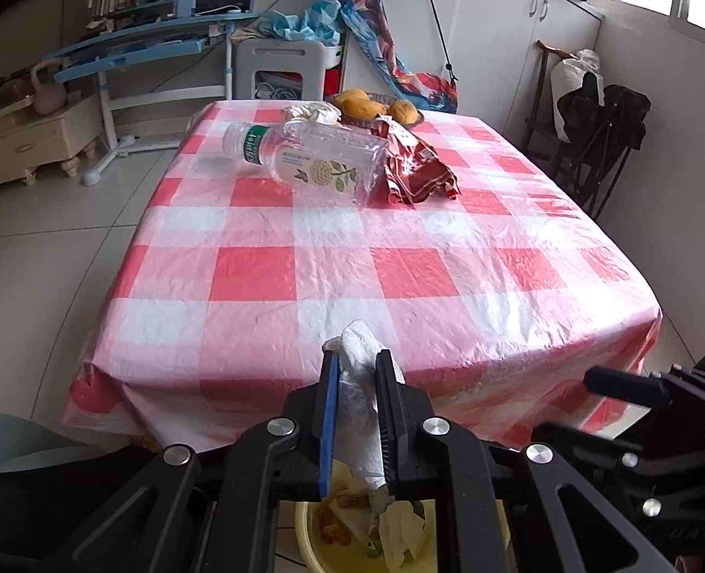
farther one between the plastic bottle at (301, 157) and the crumpled white tissue at (364, 403)	plastic bottle
measured depth of the red wrapper at (416, 171) (inches)	13.0
the checkered desk at (356, 259) distance from viewpoint (inches)	9.4
